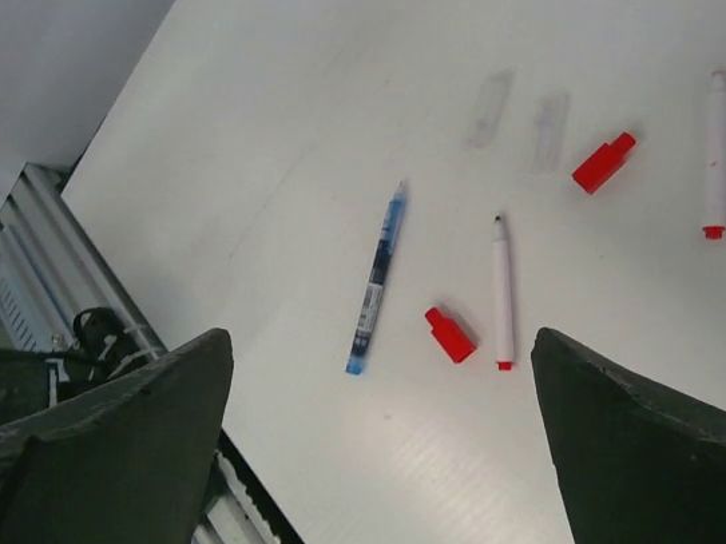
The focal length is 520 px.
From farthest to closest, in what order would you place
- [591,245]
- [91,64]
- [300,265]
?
[91,64] > [300,265] > [591,245]

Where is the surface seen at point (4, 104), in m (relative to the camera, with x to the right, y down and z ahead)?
(-0.340, -0.159, 0.510)

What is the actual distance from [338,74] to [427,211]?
126 mm

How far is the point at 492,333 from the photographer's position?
0.288 metres

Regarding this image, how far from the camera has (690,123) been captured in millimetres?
253

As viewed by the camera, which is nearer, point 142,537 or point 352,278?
point 142,537

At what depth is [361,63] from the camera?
1.176 feet

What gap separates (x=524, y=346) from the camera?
27.9 cm

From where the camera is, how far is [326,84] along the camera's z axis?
37.1cm

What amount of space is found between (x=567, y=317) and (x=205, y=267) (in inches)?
10.54

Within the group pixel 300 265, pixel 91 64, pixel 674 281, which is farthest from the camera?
pixel 91 64

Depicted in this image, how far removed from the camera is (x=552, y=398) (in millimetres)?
129

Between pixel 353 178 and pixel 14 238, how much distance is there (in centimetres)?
40.3

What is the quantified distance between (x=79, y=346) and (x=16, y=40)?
28.3 centimetres

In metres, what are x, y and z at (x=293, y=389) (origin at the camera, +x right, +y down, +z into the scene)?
(-0.046, 0.079, 0.351)

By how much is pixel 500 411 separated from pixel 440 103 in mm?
188

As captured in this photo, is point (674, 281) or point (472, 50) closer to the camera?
point (674, 281)

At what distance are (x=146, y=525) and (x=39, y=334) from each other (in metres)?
0.484

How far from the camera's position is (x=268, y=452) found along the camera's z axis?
1.165 ft

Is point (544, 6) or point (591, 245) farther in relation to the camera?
point (544, 6)

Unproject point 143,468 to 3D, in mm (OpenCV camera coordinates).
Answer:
(-40, 36, 95)

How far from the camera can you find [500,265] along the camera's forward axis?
285 millimetres

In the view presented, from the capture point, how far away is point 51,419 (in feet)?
0.283
